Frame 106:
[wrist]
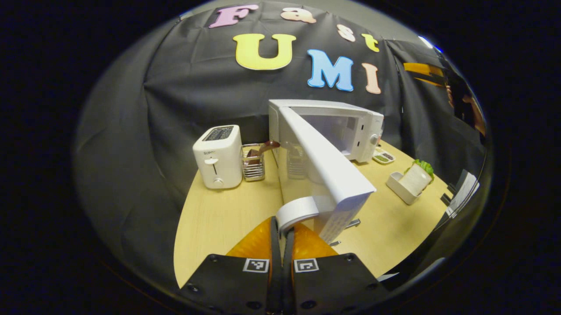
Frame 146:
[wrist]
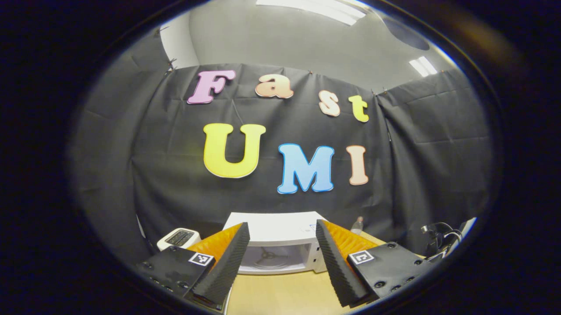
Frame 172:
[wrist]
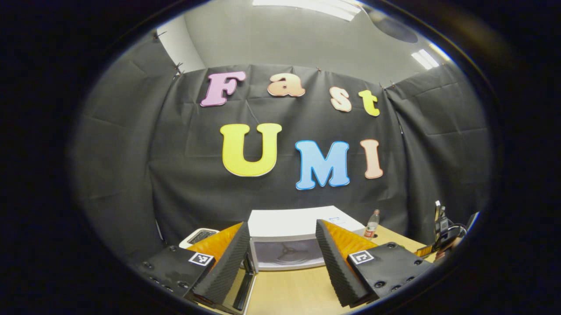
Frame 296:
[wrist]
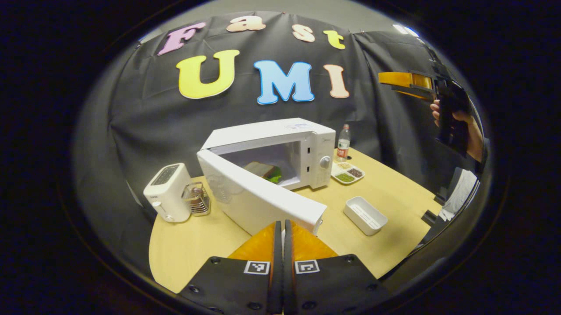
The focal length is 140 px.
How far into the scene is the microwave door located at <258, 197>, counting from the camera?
175 millimeters
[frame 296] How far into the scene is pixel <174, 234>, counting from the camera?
324 millimeters
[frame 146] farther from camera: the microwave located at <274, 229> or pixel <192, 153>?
pixel <192, 153>
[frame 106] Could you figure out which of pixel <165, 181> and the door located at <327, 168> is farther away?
pixel <165, 181>
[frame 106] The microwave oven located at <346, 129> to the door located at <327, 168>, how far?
558 millimeters
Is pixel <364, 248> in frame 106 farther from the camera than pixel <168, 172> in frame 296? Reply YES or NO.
NO
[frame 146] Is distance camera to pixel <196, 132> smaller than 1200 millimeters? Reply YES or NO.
YES
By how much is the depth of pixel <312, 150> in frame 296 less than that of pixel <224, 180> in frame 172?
221 millimeters
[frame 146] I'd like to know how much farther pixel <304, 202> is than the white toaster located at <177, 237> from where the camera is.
405 millimeters
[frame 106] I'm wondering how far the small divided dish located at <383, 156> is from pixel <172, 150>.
1199 millimeters
